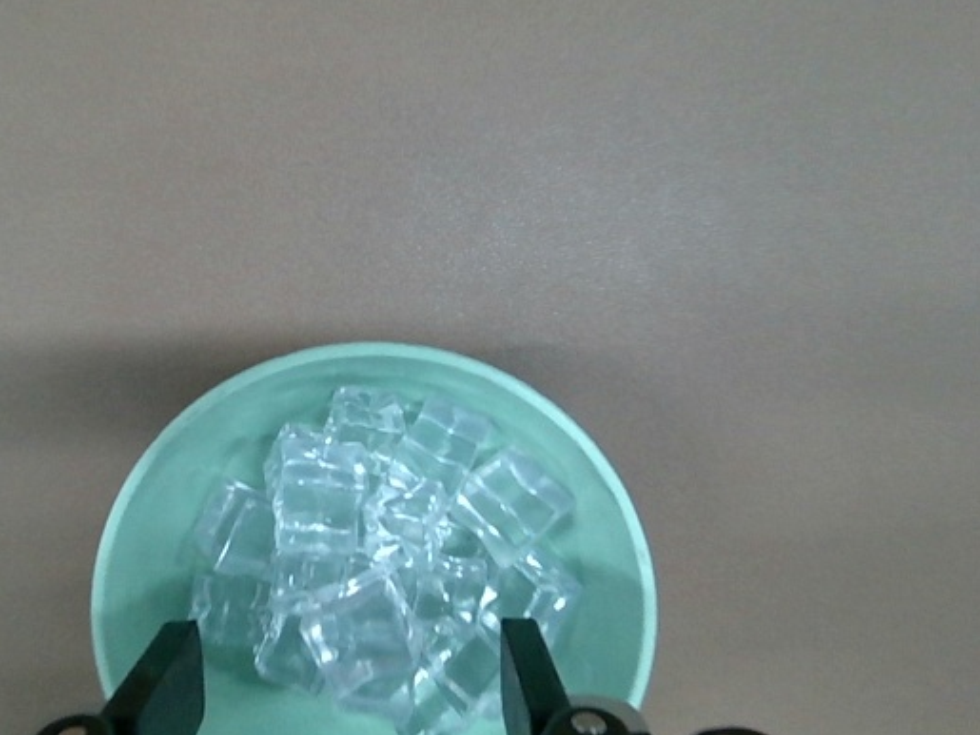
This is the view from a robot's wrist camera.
Horizontal direction the bowl at (166, 496) must be moved in the image to align with the gripper: right.
Left/right direction to push the bowl at (166, 496) to the ice at (375, 581): right.
